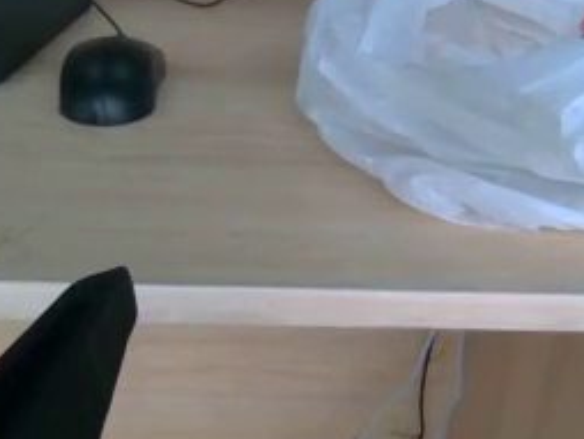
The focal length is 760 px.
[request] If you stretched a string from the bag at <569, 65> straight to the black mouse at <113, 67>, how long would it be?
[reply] 0.266 m
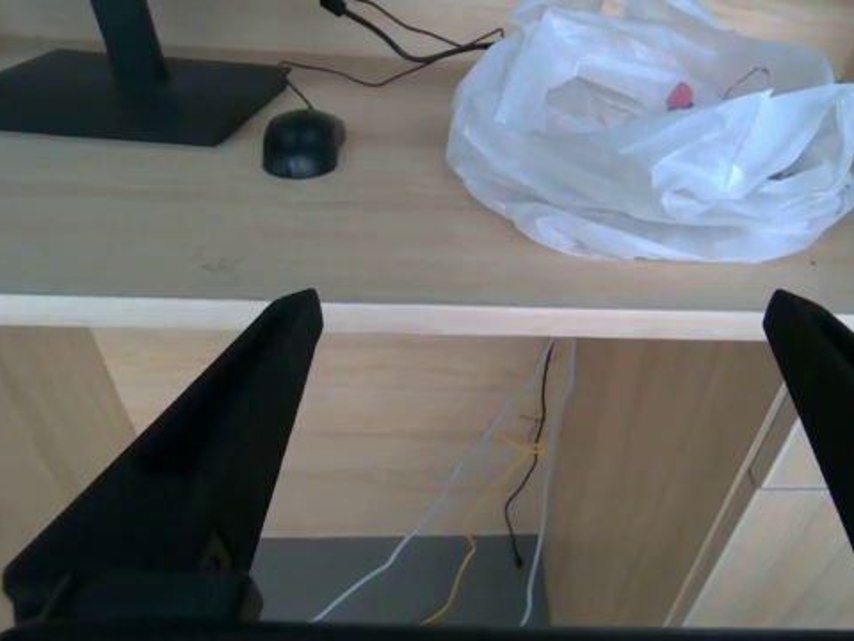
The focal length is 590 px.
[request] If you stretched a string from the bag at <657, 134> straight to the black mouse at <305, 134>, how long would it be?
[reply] 0.244 m
